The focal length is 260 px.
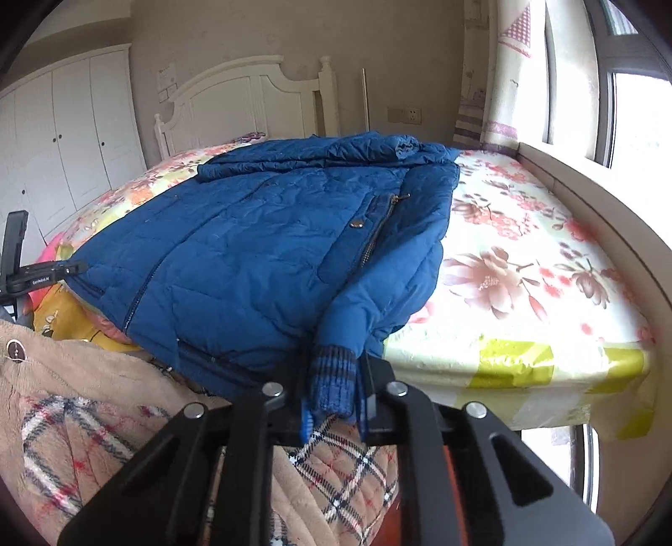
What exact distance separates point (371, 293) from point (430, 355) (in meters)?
0.05

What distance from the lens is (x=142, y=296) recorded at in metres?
0.18

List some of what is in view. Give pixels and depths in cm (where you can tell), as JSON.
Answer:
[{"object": "white headboard", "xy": [252, 105], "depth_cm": 124.0}, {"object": "floral quilt", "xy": [525, 261], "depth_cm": 19.4}, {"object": "window sill", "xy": [588, 189]}]

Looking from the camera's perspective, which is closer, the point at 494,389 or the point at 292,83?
the point at 494,389

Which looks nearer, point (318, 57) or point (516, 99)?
point (516, 99)

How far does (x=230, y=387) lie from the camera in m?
0.15

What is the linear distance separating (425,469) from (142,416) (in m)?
0.19

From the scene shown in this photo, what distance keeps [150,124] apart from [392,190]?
2.42 metres

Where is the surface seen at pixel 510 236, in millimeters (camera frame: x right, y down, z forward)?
(186, -42, 227)

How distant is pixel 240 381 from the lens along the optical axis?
0.14 meters

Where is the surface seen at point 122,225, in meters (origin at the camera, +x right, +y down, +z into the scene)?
(-0.369, -0.087, 0.330)

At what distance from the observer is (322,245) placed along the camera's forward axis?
0.20 meters

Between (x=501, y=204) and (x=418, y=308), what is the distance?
0.25 meters

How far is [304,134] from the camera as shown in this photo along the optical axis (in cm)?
127.7

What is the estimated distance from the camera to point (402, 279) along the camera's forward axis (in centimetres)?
14.6

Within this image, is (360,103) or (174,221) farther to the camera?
(360,103)

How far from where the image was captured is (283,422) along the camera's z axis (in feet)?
0.21

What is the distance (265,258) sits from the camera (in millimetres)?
180
